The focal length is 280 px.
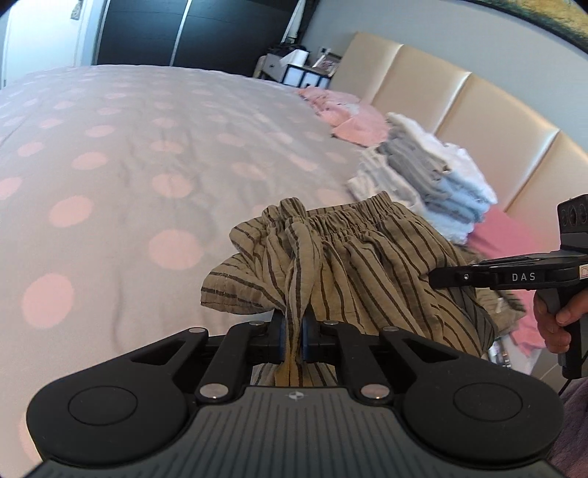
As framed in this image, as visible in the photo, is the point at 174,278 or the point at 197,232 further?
the point at 197,232

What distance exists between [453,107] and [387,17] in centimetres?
85.1

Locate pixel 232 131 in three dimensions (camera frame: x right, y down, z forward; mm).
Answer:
(-162, -293, 653)

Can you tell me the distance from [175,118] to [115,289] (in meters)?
0.528

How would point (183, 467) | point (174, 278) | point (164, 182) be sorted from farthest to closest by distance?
point (164, 182), point (174, 278), point (183, 467)

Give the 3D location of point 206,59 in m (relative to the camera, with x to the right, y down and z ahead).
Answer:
(-0.718, -1.500, 1.765)

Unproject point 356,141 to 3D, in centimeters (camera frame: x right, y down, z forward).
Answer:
(22.5, -38.6, 95.7)

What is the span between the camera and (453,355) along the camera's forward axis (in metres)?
0.070

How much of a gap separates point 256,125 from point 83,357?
2.355 feet

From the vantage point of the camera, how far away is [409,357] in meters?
0.071

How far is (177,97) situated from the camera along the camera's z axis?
73.5 cm

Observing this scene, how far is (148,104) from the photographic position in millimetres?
626

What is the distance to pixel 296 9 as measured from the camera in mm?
1680

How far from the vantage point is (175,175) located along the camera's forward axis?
1.422ft

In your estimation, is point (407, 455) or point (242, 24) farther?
point (242, 24)

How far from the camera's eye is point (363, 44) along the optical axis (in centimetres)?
128.0

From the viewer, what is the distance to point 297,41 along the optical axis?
76.28 inches

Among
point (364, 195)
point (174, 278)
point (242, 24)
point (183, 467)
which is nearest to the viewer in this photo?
point (183, 467)

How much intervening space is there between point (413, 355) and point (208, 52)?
240.2cm

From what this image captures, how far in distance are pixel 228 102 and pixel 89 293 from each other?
0.807 metres

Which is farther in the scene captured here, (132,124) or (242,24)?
(242,24)

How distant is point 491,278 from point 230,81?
128.2 cm

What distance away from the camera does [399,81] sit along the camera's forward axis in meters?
1.126
